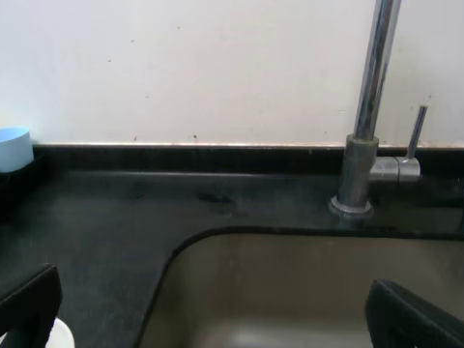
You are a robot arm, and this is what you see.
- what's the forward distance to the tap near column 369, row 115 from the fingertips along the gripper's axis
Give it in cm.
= 31.3
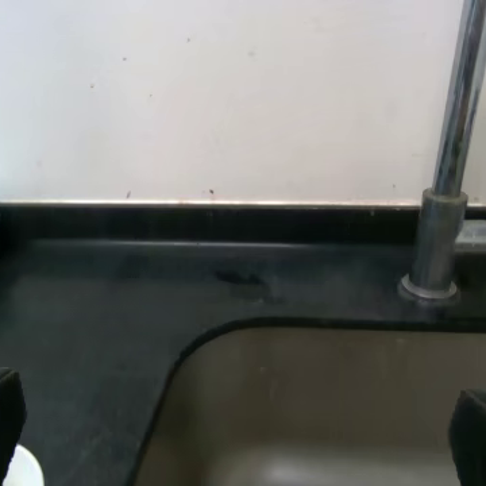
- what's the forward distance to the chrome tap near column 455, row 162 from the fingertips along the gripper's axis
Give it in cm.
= 31.4
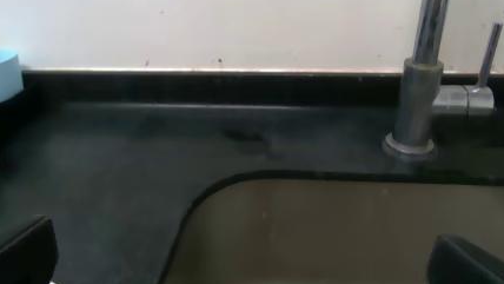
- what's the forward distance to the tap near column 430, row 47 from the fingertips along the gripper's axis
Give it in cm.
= 31.1
